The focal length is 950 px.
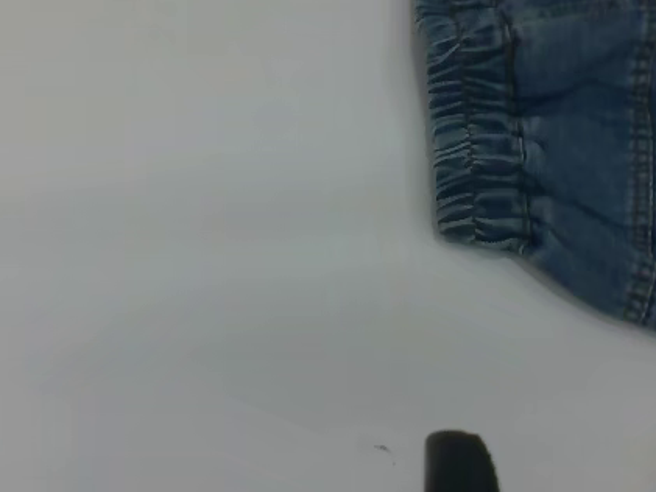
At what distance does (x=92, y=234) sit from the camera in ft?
1.59

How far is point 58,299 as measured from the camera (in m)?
0.47

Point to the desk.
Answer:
[105,287]

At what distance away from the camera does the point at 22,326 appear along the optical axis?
0.46 meters

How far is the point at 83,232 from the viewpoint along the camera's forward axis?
48.4 centimetres

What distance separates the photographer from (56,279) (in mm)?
472
